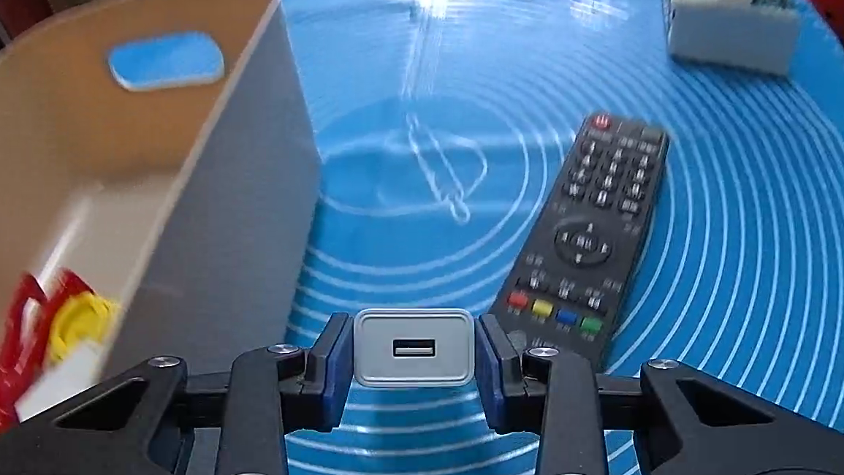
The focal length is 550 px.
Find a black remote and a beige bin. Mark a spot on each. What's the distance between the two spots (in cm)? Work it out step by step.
Black remote: at (562, 296), depth ≈ 21.1 cm
Beige bin: at (176, 196), depth ≈ 14.1 cm
Offset in the image plane ≈ 13.0 cm
Depth offset = 21.1 - 14.1 = 7.0 cm
Distance = √(offset in the image plane² + depth offset²) = √(13.0² + 7.0²) = 14.8 cm
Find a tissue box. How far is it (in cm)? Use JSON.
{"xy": [712, 22], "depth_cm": 30.2}
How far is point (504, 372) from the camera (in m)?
0.100
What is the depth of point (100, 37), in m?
0.271
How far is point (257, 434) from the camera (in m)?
0.070
